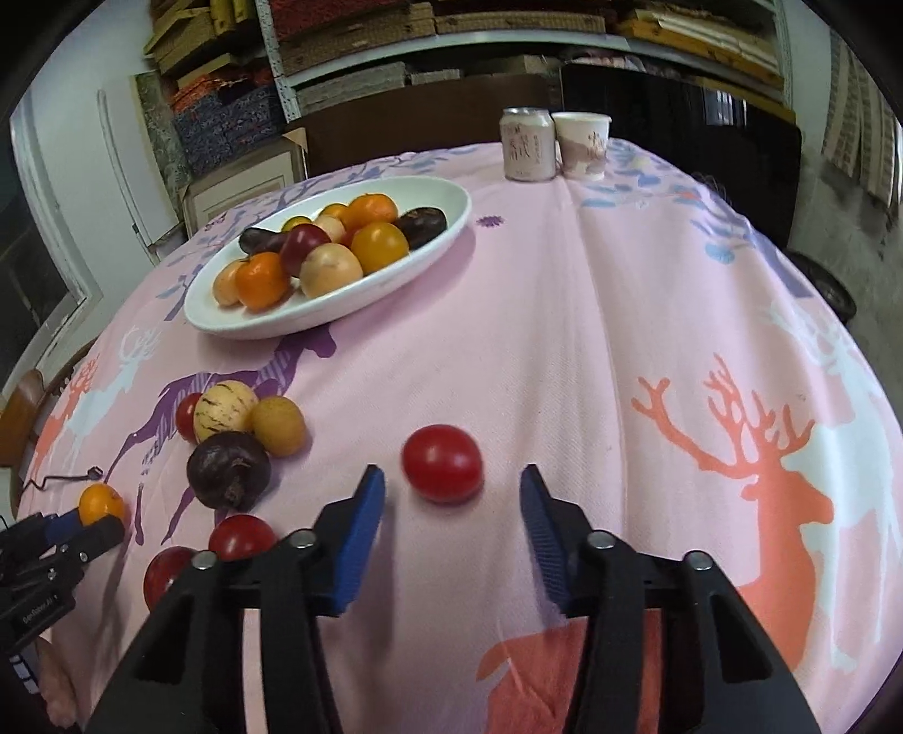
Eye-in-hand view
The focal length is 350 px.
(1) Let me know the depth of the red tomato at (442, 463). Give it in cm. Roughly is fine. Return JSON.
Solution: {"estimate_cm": 12}
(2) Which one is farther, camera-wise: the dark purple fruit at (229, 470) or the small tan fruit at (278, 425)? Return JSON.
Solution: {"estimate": "small tan fruit"}
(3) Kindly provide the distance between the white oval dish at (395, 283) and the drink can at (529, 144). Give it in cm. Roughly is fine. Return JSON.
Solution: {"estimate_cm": 27}
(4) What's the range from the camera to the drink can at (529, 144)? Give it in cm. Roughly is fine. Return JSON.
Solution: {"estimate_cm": 32}
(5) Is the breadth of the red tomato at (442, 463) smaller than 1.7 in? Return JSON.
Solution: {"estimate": true}
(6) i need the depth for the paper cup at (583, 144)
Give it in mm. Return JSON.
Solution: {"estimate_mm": 311}
